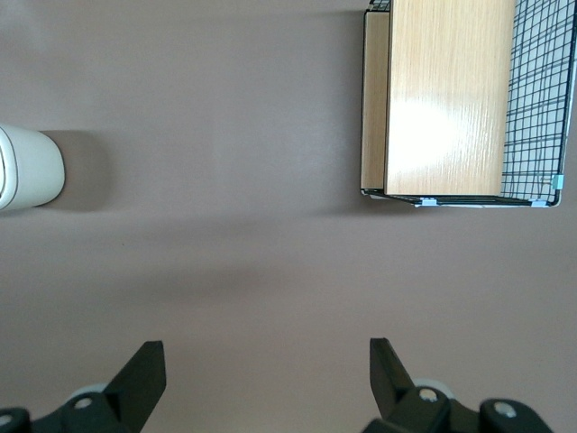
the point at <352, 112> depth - 59.6 cm.
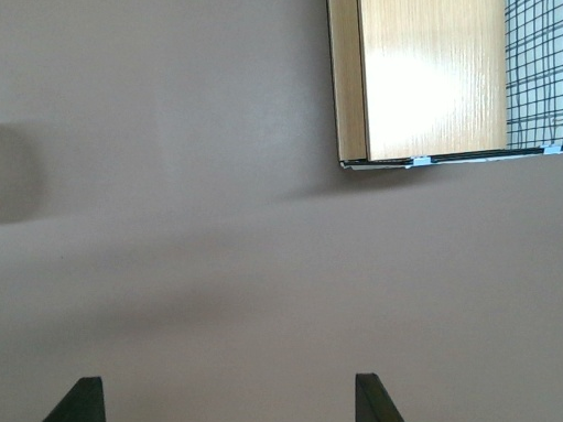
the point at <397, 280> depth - 66.2 cm.
